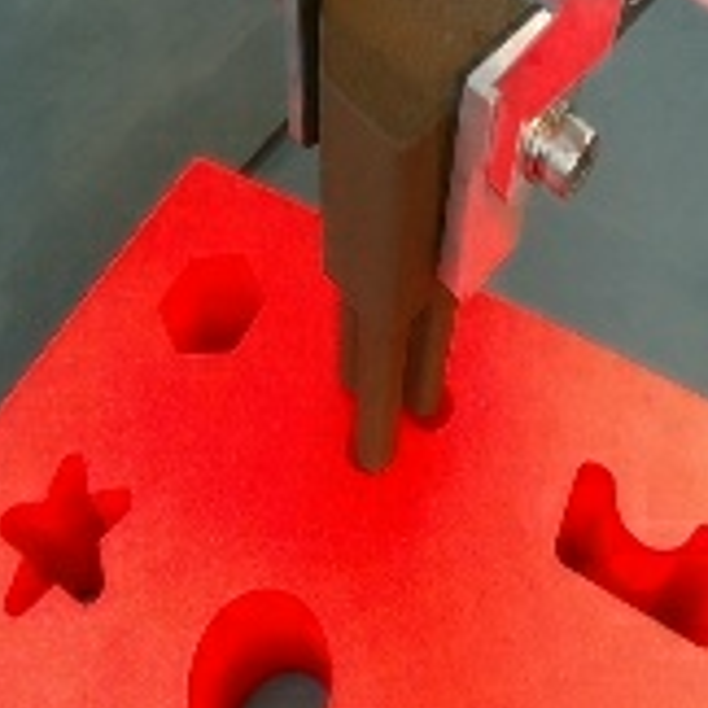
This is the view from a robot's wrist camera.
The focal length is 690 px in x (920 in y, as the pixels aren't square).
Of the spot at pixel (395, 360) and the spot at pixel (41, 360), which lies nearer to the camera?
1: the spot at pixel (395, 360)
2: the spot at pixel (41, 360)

1

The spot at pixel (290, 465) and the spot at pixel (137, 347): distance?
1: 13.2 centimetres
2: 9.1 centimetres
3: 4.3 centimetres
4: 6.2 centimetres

4

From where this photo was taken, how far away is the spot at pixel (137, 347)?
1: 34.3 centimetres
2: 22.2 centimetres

2

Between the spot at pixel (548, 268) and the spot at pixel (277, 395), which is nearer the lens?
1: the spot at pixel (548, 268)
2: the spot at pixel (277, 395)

2

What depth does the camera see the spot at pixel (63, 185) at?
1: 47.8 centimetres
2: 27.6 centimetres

2

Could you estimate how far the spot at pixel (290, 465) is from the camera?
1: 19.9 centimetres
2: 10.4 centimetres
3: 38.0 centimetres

1

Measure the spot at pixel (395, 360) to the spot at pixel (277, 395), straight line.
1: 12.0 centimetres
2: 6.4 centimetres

2

